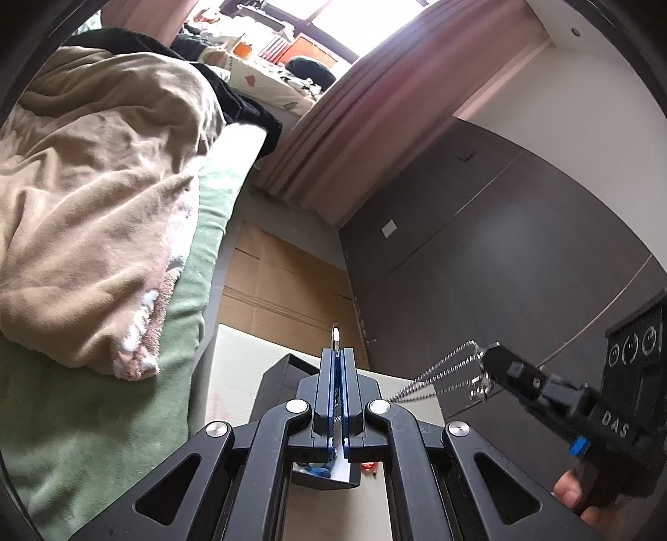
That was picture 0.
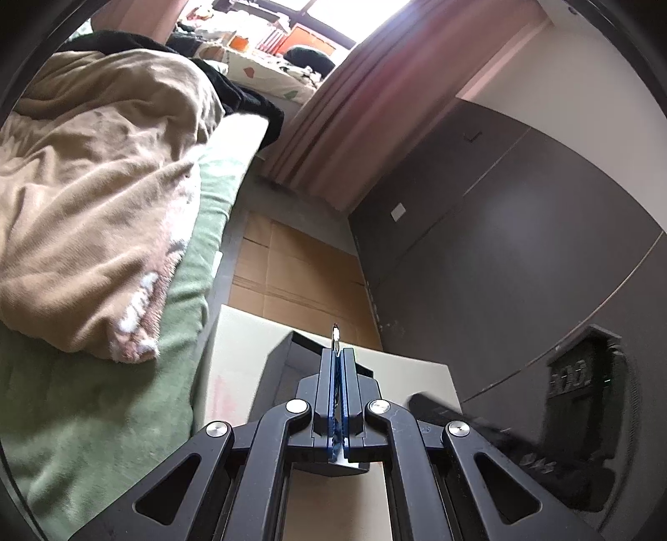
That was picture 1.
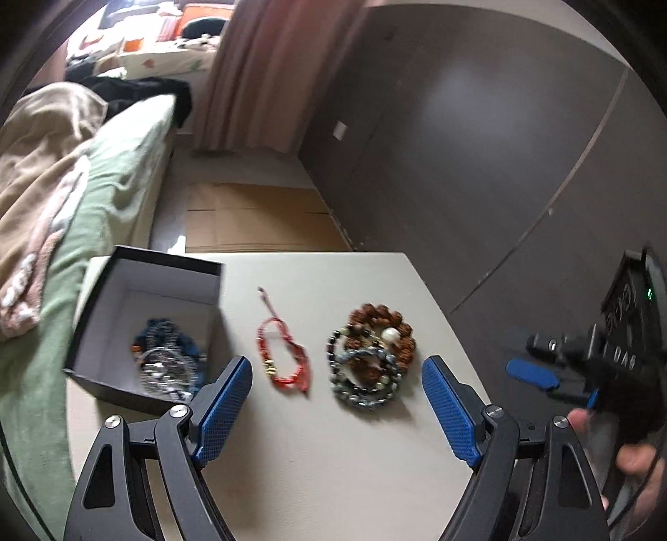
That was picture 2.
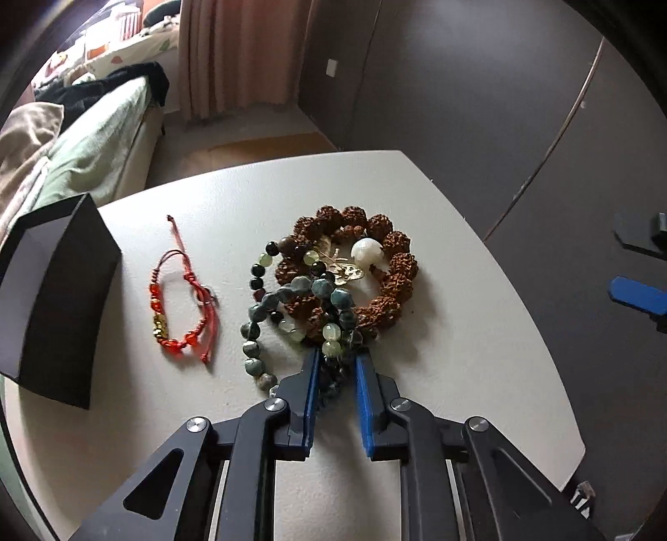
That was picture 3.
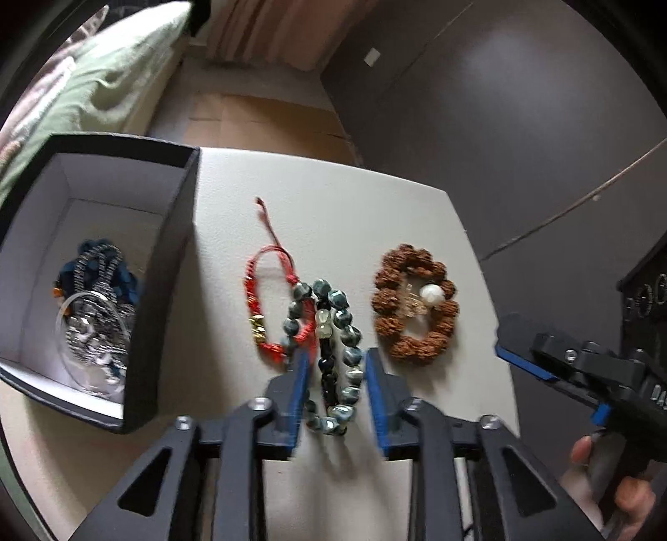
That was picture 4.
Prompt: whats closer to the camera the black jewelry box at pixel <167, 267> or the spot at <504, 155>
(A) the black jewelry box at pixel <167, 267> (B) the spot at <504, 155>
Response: A

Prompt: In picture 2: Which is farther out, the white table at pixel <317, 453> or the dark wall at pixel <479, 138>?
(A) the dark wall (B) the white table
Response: A

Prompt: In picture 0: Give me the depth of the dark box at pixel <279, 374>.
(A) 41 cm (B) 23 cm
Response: B

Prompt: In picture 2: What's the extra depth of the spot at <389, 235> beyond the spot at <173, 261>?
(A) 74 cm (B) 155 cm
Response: A

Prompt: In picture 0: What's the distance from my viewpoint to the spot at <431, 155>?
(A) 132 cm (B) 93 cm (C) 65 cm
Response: A

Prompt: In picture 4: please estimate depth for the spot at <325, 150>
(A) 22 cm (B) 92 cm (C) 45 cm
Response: B

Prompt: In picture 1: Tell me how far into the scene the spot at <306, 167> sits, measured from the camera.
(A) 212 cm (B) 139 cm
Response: B

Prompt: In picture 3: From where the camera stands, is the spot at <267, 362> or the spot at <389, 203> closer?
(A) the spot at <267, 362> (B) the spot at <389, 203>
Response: A

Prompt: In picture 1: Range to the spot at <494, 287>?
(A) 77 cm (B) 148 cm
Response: A

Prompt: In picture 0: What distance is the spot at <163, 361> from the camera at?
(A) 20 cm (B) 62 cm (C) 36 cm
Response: A

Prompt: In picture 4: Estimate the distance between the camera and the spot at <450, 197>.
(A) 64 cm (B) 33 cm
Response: A

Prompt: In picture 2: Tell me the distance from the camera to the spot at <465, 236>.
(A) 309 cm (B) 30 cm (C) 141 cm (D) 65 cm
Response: D

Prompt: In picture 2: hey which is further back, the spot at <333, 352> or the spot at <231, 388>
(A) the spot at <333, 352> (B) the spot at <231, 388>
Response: A

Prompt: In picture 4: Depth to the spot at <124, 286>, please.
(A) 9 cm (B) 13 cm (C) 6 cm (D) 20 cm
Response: A

